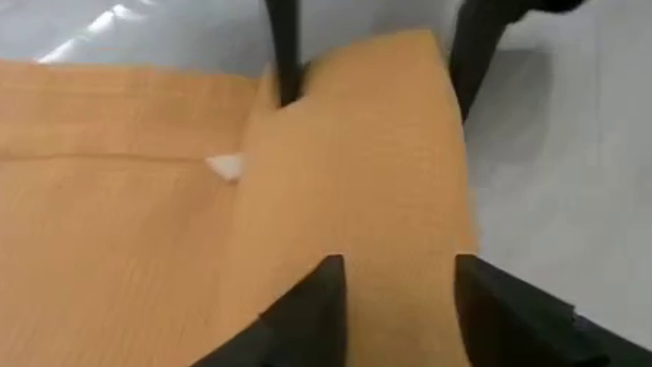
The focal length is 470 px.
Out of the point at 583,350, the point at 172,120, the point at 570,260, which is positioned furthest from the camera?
the point at 172,120

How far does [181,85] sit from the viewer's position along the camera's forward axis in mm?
214

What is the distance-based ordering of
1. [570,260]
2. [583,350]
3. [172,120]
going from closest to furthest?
[583,350] → [570,260] → [172,120]

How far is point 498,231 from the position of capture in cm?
16.6

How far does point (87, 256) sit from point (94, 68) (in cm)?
9.7

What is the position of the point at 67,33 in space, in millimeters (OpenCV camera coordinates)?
(-126, -73, 237)

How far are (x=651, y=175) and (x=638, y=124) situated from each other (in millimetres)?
29

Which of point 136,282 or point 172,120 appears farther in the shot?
point 172,120

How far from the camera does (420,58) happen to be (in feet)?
0.603

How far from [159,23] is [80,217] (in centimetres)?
11.3

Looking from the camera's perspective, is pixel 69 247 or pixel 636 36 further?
pixel 636 36

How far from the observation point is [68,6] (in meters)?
0.250

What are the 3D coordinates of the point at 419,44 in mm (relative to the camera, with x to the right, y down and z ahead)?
(38, -57, 190)

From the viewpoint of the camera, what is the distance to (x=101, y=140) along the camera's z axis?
0.196 metres

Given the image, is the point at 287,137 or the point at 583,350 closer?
the point at 583,350

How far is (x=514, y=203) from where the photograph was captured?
17.3 cm

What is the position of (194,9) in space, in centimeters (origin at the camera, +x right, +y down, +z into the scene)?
(-6.8, -9.0, 24.9)

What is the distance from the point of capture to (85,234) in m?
0.172

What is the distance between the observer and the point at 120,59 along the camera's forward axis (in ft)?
0.737

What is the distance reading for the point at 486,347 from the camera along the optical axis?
0.082 meters

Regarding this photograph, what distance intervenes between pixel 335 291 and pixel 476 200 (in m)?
0.106

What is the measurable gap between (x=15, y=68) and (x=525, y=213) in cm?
23.0
